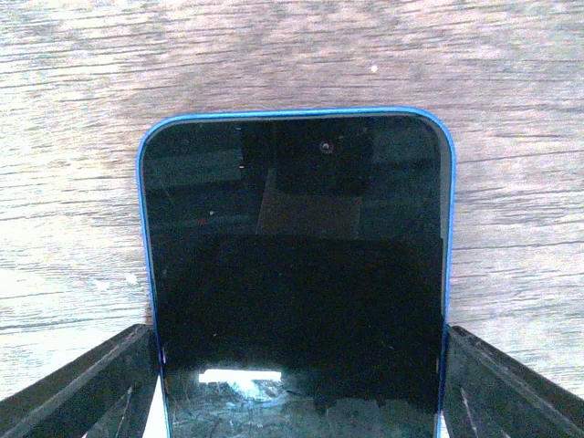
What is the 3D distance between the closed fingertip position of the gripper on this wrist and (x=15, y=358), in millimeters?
78

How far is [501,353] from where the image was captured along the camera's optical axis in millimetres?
73

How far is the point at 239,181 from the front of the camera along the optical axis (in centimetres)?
8.0

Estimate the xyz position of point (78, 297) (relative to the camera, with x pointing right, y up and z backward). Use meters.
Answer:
(-0.057, -0.021, -0.095)

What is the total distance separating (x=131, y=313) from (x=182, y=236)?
0.030 m

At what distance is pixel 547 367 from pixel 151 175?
0.381 feet

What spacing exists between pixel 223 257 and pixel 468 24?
80 millimetres

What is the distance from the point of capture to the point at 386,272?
83mm

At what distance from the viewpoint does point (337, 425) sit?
0.295 ft

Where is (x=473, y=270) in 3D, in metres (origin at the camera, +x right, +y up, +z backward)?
(0.048, -0.014, -0.093)

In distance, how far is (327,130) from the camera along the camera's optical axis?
77 mm

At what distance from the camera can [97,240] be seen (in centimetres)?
9.2

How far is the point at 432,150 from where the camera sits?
7.7 centimetres

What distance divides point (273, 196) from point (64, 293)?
0.209 ft

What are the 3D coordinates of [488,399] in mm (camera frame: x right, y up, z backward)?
(39, -35, -69)

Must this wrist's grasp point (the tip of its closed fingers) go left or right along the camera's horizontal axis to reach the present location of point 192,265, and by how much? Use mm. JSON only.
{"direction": "left", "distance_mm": 25}

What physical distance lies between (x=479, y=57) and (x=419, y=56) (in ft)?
0.047

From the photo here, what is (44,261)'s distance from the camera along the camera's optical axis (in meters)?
0.093

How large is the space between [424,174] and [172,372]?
0.078m

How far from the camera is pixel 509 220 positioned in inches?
3.58

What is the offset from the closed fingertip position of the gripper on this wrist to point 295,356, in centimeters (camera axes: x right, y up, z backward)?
(0.0, 0.1, 0.8)
